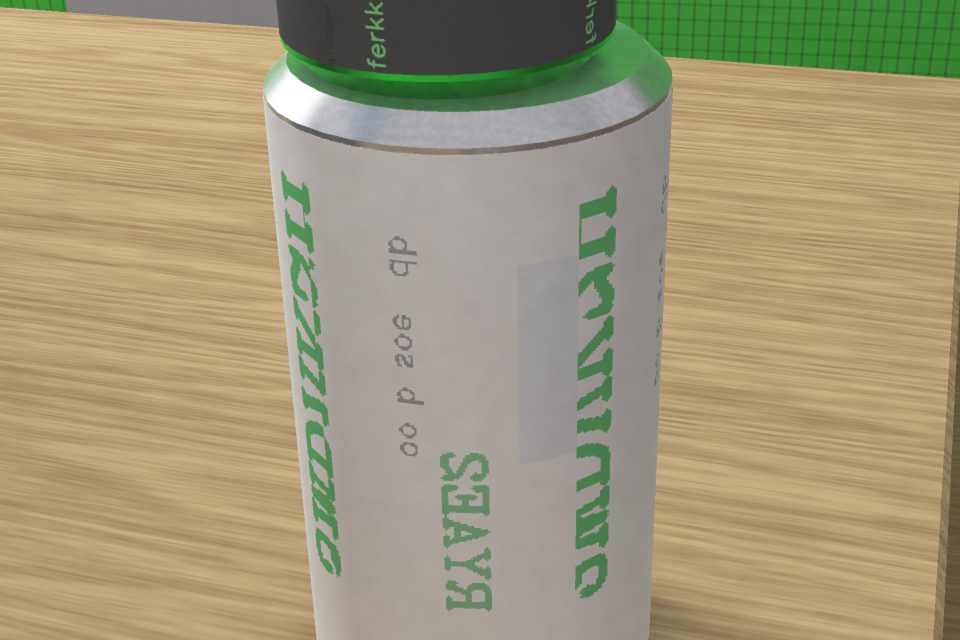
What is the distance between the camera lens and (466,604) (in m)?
0.24

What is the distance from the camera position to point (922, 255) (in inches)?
17.18

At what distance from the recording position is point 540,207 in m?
0.21

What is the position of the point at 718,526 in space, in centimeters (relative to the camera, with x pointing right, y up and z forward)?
(5.3, -4.6, 31.9)

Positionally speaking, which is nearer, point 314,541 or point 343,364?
point 343,364

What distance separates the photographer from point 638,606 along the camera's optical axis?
0.866ft

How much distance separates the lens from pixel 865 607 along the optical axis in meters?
0.29

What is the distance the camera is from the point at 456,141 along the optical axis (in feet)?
0.67

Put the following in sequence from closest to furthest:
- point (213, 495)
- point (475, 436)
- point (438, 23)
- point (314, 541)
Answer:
point (438, 23) → point (475, 436) → point (314, 541) → point (213, 495)

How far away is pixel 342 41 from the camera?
0.20 metres

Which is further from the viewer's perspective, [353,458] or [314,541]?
[314,541]

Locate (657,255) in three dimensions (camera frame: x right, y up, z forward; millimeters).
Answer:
(29, 10, 233)

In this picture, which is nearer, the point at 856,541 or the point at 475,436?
the point at 475,436

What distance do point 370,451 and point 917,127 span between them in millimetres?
361

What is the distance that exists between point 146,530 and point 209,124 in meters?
0.26

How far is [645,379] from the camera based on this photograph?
24.0cm

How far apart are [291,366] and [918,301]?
22.7 cm

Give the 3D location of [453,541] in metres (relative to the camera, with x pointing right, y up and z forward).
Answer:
(-0.004, -0.037, 0.236)

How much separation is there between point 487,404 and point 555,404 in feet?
0.04

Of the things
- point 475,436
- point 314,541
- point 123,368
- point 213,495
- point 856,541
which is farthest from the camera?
point 123,368

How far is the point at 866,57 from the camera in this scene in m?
2.92

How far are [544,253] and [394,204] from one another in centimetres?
2.3

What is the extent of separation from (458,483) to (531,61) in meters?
0.07
